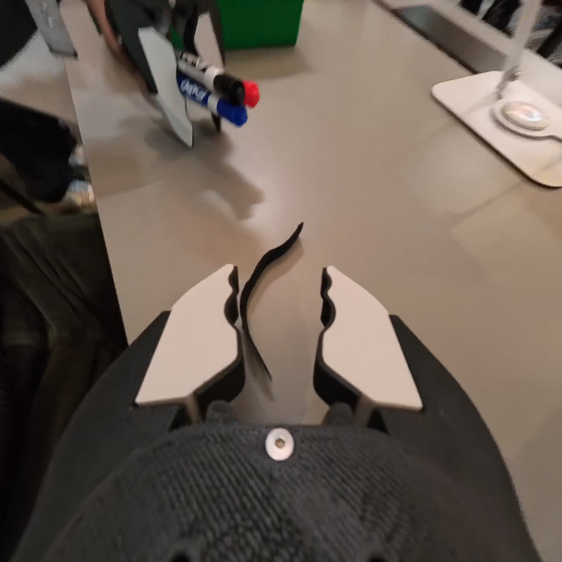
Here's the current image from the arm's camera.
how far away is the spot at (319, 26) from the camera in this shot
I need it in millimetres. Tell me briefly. 425 mm or so.
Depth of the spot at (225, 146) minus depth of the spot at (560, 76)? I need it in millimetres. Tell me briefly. -123 mm.
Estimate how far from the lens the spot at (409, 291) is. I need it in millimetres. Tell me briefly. Estimated at 215 mm.
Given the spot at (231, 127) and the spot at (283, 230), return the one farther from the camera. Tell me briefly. I think the spot at (231, 127).
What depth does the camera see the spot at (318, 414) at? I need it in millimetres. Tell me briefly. Estimated at 169 mm.
